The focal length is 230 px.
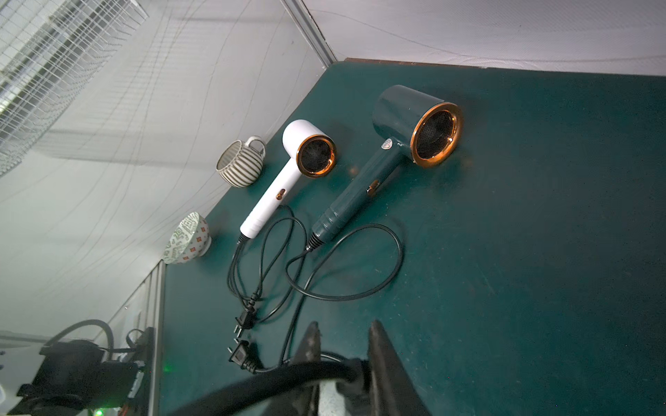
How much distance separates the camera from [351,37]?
1.901 feet

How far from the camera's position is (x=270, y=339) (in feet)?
1.072

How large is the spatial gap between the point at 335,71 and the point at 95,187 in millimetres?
658

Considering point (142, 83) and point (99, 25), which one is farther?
point (142, 83)

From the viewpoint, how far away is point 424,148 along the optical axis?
11.94 inches

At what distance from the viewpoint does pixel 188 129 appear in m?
0.598

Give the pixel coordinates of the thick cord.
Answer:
(274, 382)

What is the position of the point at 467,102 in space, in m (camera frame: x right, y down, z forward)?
(0.187, -0.139, 0.345)

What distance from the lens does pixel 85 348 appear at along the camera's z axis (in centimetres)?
39.2

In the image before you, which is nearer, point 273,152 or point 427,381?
point 427,381

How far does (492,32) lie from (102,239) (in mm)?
926

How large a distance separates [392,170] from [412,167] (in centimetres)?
3.3

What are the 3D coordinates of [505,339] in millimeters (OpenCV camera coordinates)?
(137, 107, 195)

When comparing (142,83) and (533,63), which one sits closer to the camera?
(533,63)

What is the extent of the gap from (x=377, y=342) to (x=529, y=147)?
28.8cm

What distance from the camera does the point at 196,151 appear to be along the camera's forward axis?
625mm

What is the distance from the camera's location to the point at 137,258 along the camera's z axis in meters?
0.659

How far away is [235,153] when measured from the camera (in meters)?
0.599
